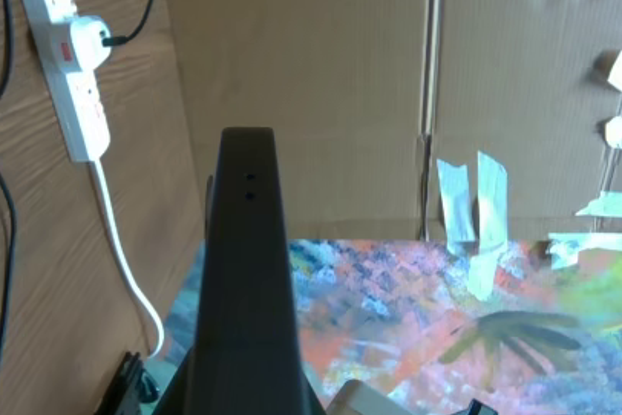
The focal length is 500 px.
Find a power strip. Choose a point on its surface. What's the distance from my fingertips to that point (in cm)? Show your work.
Where the fingertips would meet: pixel (244, 373), depth ≈ 9.5 cm
Power strip: pixel (69, 34), depth ≈ 47.0 cm
Ahead = object depth - fingertip depth = 47.0 - 9.5 = 37.5 cm
Right of the fingertips ≈ -16.9 cm
Down from the fingertips ≈ -18.8 cm
Distance = sqrt(ahead^2 + right^2 + down^2) = sqrt(37.5^2 + (-16.9)^2 + (-18.8)^2) = 45.2 cm
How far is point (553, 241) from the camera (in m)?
0.945
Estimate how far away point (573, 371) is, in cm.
108.0
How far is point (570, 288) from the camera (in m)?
0.987
